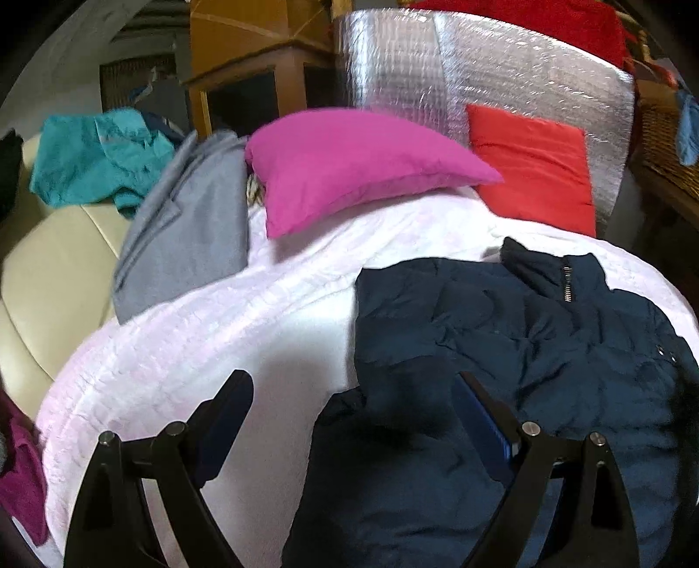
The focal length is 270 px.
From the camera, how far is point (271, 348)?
0.273 meters

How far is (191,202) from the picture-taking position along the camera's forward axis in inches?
15.90

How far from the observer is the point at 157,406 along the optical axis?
0.215m

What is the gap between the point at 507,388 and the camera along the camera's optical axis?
0.549 ft

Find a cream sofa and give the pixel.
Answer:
(48, 280)

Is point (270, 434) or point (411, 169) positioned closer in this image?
point (270, 434)

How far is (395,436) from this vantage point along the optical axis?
0.584 feet

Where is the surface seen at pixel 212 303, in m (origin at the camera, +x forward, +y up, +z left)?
(0.347, -0.004, 0.193)

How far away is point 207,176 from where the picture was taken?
16.76 inches

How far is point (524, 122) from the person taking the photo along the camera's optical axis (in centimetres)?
52.7

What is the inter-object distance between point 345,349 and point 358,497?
0.482 feet

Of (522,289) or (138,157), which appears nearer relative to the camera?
(522,289)

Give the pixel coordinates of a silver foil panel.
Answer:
[437,74]

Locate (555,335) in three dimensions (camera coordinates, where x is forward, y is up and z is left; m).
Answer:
(0.186, -0.031, -0.184)

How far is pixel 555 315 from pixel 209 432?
290mm

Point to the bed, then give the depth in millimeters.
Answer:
[245, 332], 294 millimeters

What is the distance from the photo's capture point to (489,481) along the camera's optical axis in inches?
5.55

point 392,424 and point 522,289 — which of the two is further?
point 522,289

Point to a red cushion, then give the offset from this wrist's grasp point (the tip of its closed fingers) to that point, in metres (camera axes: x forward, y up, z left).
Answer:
[533,166], offset (0.393, 0.390, -0.490)

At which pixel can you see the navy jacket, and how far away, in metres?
[503,332], 0.203 metres

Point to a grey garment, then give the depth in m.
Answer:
(188, 227), 0.390 m

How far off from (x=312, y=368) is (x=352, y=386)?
45 mm

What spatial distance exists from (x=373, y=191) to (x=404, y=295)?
0.183 m
